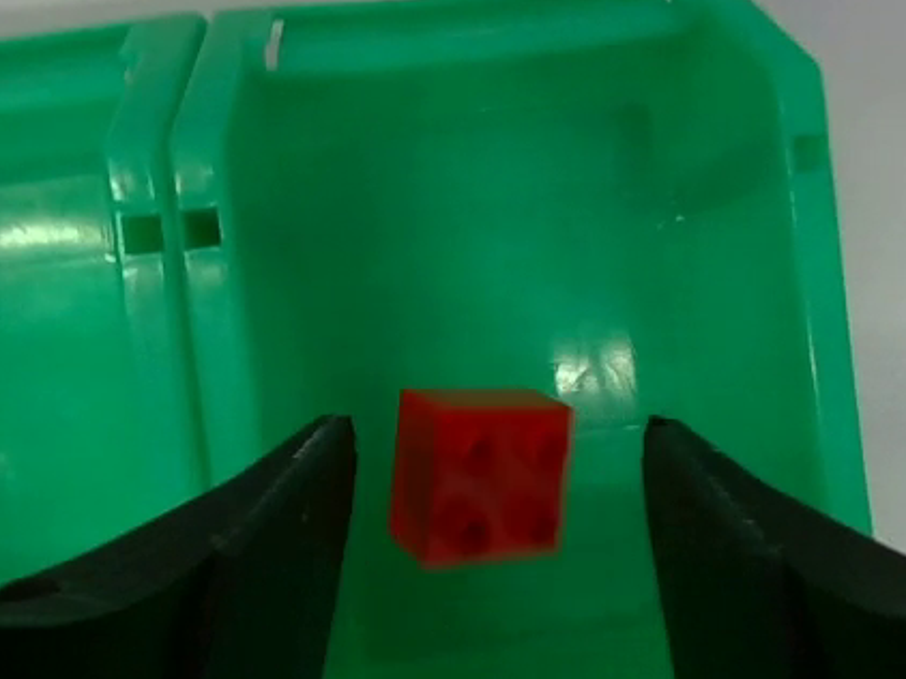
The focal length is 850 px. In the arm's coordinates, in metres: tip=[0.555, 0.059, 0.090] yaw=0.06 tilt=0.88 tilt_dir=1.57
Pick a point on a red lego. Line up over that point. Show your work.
Red lego: pixel (481, 465)
Spot straight below the gripper: (488, 422)
Error right in the picture ≈ -0.001 m
Error up in the picture ≈ -0.008 m
Picture right, in the arm's axes = (cos(yaw), sin(yaw)) = (cos(0.06), sin(0.06)) = (0.998, 0.060)
Picture up, in the arm's axes = (-sin(yaw), cos(yaw)) = (-0.060, 0.998)
Move = error right * picture right + error up * picture up = -0.001 * (0.998, 0.060) + (-0.008) * (-0.060, 0.998) = (-0.001, -0.008) m
Goal = tip + move = (0.555, 0.059) + (-0.001, -0.008) = (0.554, 0.051) m
Distance to move = sqrt((-0.001)^2 + (-0.008)^2) = 0.008 m
Lined up before moving (within 0.02 m)? 0.008 < 0.02, so yes
